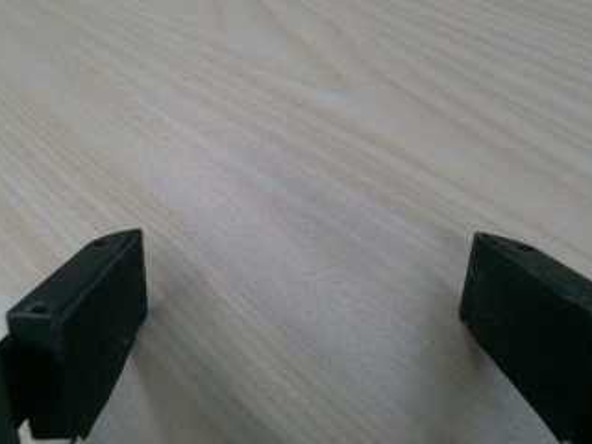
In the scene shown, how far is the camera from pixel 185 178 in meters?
0.122

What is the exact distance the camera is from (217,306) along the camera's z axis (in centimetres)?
10.4

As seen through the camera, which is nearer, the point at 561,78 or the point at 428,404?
the point at 428,404

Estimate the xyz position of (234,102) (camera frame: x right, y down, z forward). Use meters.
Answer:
(-0.022, -0.041, 0.138)

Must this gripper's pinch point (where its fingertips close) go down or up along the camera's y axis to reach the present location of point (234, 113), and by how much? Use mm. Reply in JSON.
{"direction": "up", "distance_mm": 45}

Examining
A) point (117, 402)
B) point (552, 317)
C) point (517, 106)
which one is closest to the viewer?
point (552, 317)

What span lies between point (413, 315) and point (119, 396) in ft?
0.249

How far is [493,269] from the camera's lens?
0.280 feet

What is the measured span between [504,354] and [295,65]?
11.4 centimetres

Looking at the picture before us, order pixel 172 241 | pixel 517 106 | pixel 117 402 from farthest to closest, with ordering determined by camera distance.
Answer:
pixel 517 106, pixel 172 241, pixel 117 402

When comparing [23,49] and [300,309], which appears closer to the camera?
[300,309]

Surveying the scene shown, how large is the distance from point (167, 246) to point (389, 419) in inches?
2.81

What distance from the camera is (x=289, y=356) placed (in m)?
0.099

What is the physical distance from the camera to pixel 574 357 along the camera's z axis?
2.64 inches

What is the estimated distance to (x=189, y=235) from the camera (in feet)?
0.371

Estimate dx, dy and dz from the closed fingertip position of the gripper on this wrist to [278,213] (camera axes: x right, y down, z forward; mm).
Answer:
(-5, -11, 6)

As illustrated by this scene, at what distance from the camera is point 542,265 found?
0.077 m

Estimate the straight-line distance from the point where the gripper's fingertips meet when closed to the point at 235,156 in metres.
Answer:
0.038

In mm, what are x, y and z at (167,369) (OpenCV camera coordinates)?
(-32, 36, 96)

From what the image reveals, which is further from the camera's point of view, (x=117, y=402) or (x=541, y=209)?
(x=541, y=209)

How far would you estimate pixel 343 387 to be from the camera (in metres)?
0.097

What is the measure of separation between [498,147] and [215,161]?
0.092m

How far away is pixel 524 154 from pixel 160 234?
11.7 cm

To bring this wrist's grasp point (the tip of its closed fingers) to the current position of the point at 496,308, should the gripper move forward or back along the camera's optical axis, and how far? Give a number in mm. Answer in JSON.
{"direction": "back", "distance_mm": 28}

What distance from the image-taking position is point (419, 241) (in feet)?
0.385

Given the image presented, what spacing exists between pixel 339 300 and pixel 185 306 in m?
0.040

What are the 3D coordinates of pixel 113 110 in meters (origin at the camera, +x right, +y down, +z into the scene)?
(-0.063, -0.039, 0.133)
